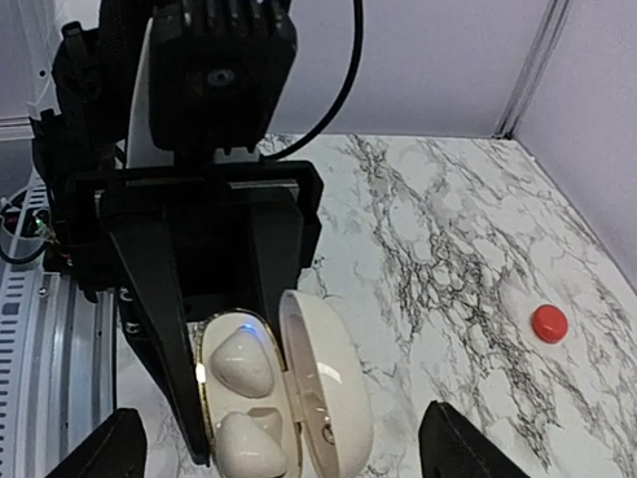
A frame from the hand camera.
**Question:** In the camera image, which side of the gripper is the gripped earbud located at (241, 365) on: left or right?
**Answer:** Left.

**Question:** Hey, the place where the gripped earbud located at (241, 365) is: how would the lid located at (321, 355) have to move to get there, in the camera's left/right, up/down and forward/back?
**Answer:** Left: 1.9 cm, down: 0.5 cm, forward: 0.7 cm.

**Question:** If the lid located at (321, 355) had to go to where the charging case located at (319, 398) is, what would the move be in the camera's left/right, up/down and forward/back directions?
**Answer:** Left: 0.1 cm, down: 1.0 cm, back: 0.2 cm.

